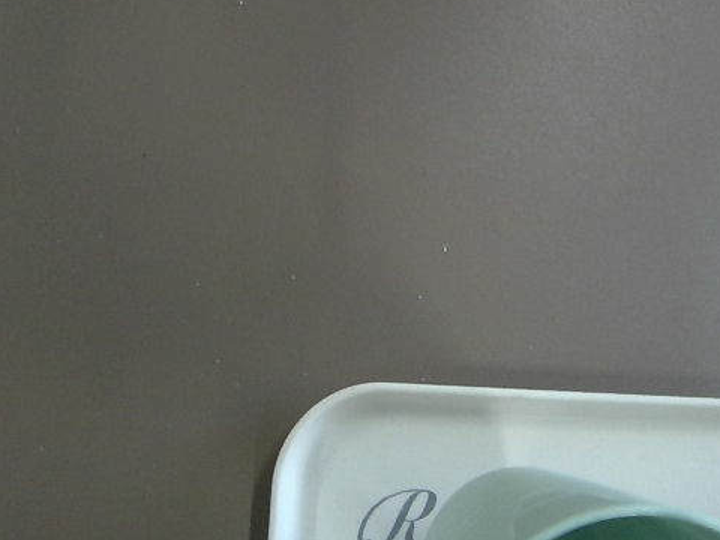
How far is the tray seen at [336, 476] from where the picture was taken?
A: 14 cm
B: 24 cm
B
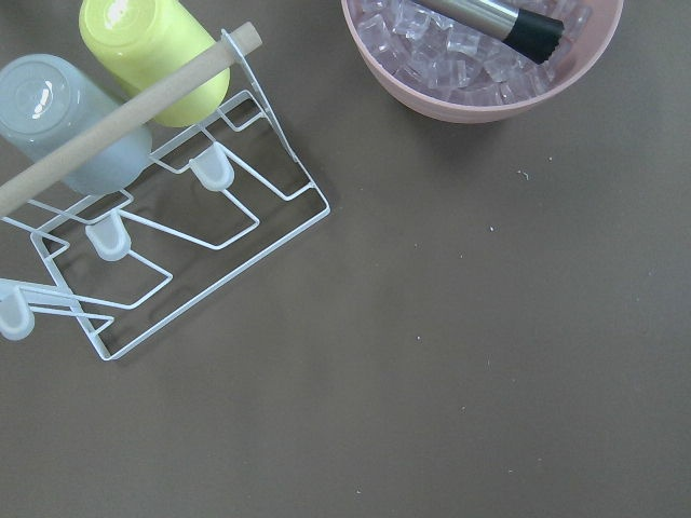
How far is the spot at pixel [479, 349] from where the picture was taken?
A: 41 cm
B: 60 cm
A
